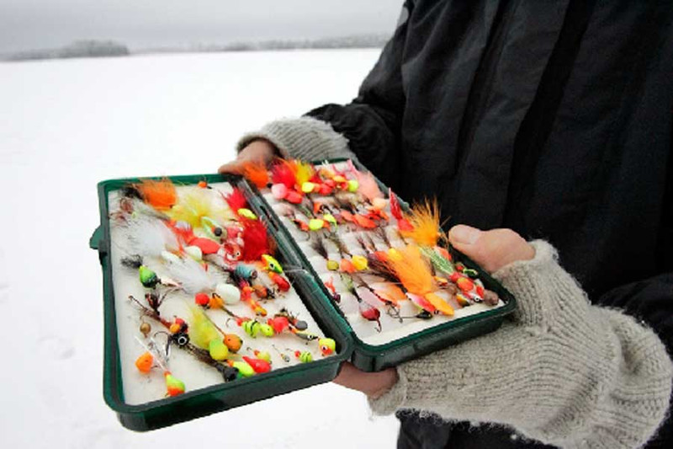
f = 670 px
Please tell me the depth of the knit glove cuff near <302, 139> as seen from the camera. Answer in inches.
17.4
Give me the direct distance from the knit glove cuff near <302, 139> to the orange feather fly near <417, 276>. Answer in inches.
5.8
